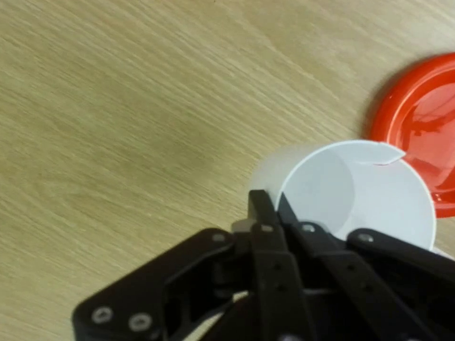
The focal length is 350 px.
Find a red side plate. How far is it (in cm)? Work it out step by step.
Pixel: (441, 117)
Edge pixels: (440, 56), (440, 217)
Size in pixels = 217 − 56 = 161 px
Real size ≈ 13.2 cm
Depth = focal length × real size ÷ size in pixels = 350 × 13.2 ÷ 161 = 28.7 cm
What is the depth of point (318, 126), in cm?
28.1
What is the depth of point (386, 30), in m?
0.26
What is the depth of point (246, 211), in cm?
29.9
